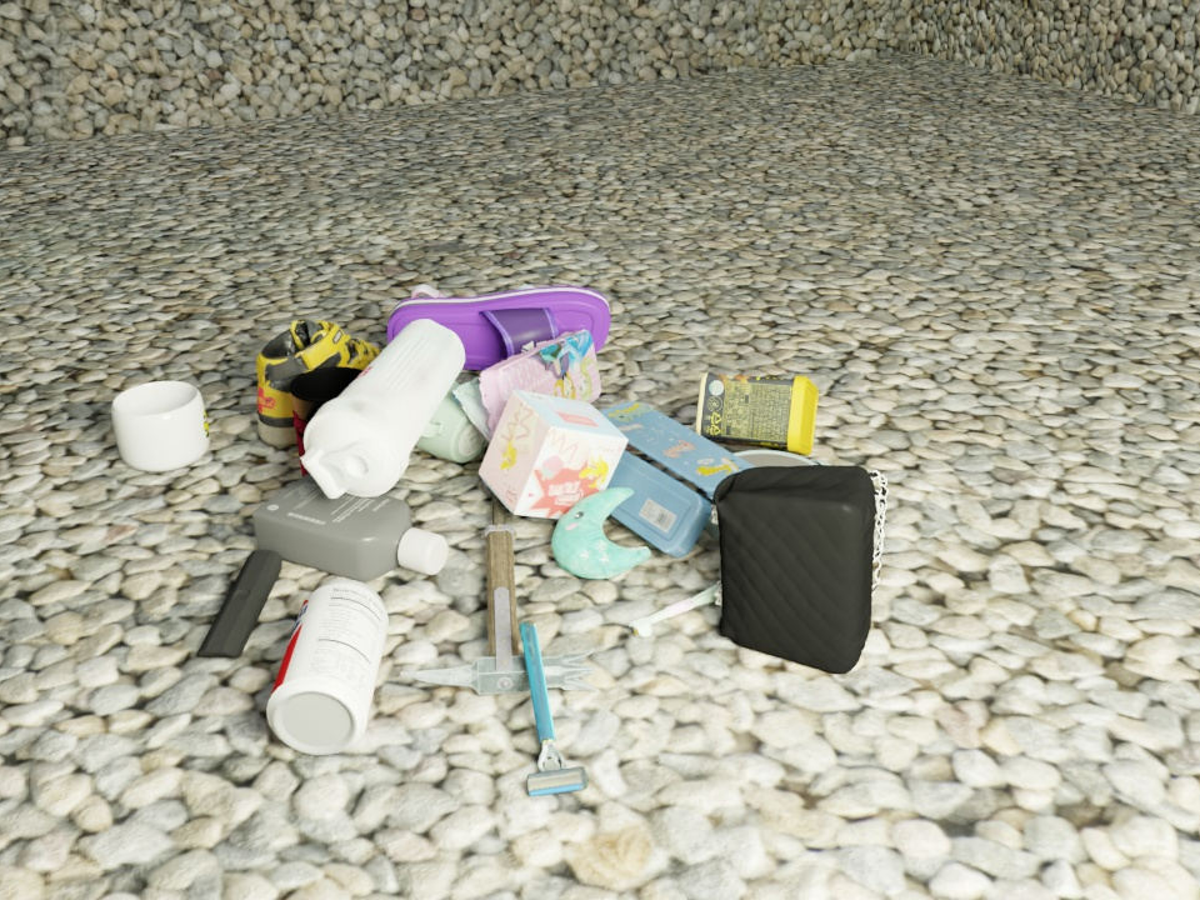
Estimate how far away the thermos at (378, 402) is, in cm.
108.4
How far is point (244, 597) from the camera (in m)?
0.963
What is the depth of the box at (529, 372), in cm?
122.6
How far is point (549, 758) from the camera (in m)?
0.816
